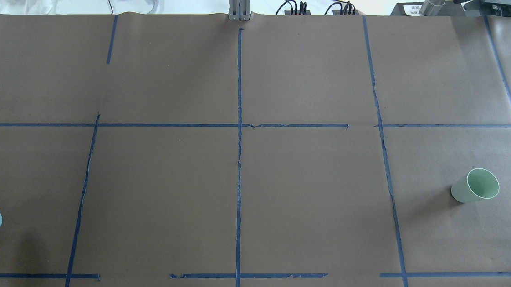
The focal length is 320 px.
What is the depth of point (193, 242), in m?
0.785
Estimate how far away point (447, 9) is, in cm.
109.0
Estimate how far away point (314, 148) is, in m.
0.875
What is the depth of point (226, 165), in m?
0.854
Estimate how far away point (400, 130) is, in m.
0.895
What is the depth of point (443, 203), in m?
0.824
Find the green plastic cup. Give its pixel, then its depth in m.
(460, 192), 0.790 m
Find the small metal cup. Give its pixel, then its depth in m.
(427, 8), 1.077 m
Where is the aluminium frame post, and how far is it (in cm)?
(238, 10), 99.0 cm
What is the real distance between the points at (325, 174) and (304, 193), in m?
0.081
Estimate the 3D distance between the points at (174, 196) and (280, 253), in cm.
30.5
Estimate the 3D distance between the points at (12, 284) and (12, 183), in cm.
25.4
